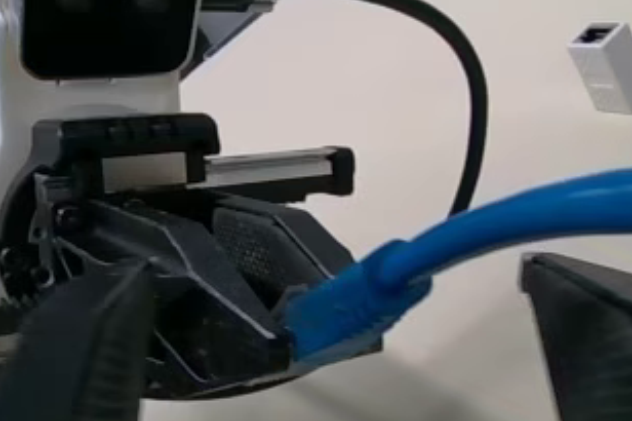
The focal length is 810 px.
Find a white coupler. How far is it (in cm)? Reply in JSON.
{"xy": [610, 64], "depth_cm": 31.0}
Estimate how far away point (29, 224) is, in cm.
18.0
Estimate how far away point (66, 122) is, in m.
0.18
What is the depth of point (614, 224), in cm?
7.1
